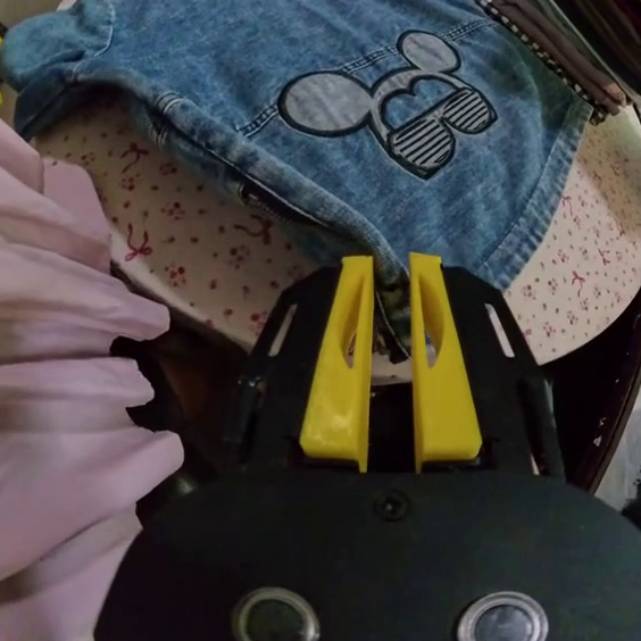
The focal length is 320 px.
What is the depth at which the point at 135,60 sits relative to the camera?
0.263 meters

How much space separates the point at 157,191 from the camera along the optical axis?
10.63 inches

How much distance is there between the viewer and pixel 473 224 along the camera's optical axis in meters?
0.296

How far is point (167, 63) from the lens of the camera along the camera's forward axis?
0.271 meters

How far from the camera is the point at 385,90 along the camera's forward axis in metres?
0.309

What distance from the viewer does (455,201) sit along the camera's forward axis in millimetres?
299

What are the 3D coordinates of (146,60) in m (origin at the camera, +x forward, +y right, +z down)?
(0.266, -0.224, -0.280)

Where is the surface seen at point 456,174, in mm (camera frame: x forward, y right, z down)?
(305, 148, -160)

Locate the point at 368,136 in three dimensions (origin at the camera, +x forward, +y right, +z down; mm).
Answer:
(292, 45, -189)

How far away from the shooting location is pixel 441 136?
0.314 m

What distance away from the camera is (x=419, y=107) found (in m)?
0.313

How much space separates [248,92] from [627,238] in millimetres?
620

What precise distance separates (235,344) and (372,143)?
235mm

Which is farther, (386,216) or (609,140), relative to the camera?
(609,140)

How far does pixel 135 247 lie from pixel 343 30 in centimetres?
37.6

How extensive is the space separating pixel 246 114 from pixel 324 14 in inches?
9.00

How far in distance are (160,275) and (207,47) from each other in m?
0.280

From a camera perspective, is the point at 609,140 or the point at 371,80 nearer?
the point at 371,80

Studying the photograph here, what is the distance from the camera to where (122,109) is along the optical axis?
272mm

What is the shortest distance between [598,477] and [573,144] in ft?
1.574
